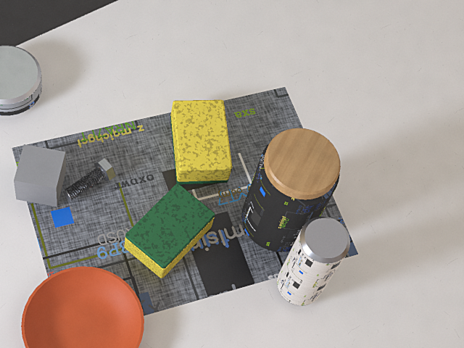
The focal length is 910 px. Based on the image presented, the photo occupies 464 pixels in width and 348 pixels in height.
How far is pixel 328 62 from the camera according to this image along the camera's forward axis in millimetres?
1209

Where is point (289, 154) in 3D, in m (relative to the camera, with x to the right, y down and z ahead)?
(0.061, -0.021, 0.956)

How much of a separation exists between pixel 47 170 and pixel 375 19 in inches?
20.18

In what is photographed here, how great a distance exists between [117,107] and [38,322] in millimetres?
294

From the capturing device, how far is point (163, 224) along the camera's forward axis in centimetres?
102.3

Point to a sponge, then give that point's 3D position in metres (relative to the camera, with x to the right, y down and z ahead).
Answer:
(169, 230), at (-0.070, 0.064, 1.020)

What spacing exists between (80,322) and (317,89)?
43.5 centimetres

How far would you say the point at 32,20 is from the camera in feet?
5.143

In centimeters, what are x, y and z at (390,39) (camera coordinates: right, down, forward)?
(21.7, -18.4, 124.3)

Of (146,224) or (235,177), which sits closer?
(146,224)

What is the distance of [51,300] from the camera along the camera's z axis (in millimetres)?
989

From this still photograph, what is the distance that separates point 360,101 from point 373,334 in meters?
0.317

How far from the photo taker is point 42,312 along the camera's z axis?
0.981m

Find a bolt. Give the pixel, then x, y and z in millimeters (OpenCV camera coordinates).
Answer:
[90,179], at (-164, 6, 1055)

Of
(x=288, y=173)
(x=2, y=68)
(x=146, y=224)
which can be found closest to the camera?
(x=288, y=173)

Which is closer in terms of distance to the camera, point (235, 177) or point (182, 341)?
point (182, 341)

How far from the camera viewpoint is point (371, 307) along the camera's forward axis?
105.1 centimetres

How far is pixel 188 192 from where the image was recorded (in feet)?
3.435

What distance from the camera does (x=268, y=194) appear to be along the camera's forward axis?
96.3 centimetres
